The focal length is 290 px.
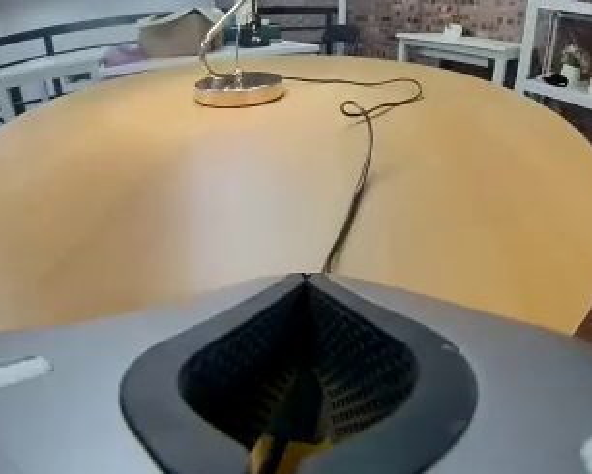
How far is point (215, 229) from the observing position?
200 millimetres

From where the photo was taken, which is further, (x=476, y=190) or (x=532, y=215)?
(x=476, y=190)

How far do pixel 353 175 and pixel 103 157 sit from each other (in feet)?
0.871

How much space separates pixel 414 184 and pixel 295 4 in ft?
14.194

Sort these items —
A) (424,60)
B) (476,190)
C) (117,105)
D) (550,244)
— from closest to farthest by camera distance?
(550,244), (476,190), (117,105), (424,60)

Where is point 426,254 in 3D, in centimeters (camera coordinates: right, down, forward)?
(7.9, 1.4, 17.5)

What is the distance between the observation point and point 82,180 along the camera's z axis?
0.244 metres

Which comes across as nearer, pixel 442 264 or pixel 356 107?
pixel 442 264

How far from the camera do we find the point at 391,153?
0.897 feet

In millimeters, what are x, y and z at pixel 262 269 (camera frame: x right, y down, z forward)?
(-19, 19, 173)

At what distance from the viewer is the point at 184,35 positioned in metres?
0.740

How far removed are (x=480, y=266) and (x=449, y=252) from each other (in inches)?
0.80

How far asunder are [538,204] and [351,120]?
0.759 ft

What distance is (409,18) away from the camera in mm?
1966

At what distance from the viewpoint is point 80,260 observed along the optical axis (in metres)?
0.172

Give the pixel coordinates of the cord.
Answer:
[368,153]

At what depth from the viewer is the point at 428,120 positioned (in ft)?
1.118

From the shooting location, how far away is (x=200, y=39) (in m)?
0.770
